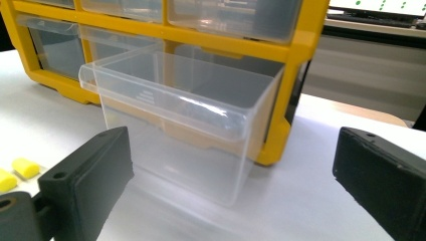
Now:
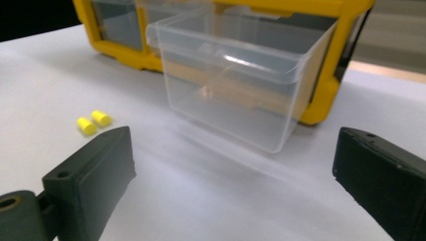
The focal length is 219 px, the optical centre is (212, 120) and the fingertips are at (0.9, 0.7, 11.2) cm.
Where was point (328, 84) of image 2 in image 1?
[280, 126]
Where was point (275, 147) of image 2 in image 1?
[229, 200]
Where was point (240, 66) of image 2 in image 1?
[184, 119]
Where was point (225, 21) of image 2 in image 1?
[177, 59]
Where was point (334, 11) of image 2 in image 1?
[280, 57]
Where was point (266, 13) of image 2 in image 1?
[218, 53]
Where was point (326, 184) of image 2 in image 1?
[285, 234]
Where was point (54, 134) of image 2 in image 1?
out of view
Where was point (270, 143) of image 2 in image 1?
[223, 194]
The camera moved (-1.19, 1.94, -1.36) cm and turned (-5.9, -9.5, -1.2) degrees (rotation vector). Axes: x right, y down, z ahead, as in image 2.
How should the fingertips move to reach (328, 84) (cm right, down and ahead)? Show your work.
In image 1: (280, 126)
Lens distortion: small
With the camera's turn undone = (280, 126) rotated by (5.9, 9.5, 1.2) degrees = (323, 105)
Parallax in y = 105 - 84 = 21 px
Pixels from centre = 105 - 120 = -15 px
Depth = (focal length * move down - pixels from centre * move ahead) / parallax = (219 * 1.94 - (-15) * (-1.36)) / 21 = (424.86 - 20.4) / 21 = 404.46 / 21 = 19.3 cm
Right of the camera = (x - centre x) * depth / focal length = (328 - 212) * 19.3 / 219 = 10.2 cm
Down from the camera = (y - centre y) * depth / focal length = (84 - 120) * 19.3 / 219 = -3.2 cm
From the fingertips = (right, down, depth) - fingertips = (10.2, -3.2, 19.3) - (0.9, 0.7, 11.2) = (9.3, -3.9, 8.1) cm
Between the fingers? no
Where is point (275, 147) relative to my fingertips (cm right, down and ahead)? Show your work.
In image 1: (229, 200)
Lens distortion: small
With the camera's turn undone = (229, 200) rotated by (5.9, 9.5, 1.2) degrees = (264, 178)
Parallax in y = 178 - 147 = 31 px
Pixels from centre = 178 - 120 = 58 px
Depth = (focal length * move down - pixels from centre * move ahead) / parallax = (219 * 1.94 - 58 * (-1.36)) / 31 = (424.86 - (-78.88)) / 31 = 503.74 / 31 = 16.2 cm
Right of the camera = (x - centre x) * depth / focal length = (275 - 212) * 16.2 / 219 = 4.7 cm
Down from the camera = (y - centre y) * depth / focal length = (147 - 120) * 16.2 / 219 = 2.0 cm
From the fingertips = (right, down, depth) - fingertips = (4.7, 2.0, 16.2) - (0.9, 0.7, 11.2) = (3.8, 1.3, 5.0) cm
Between the fingers? no
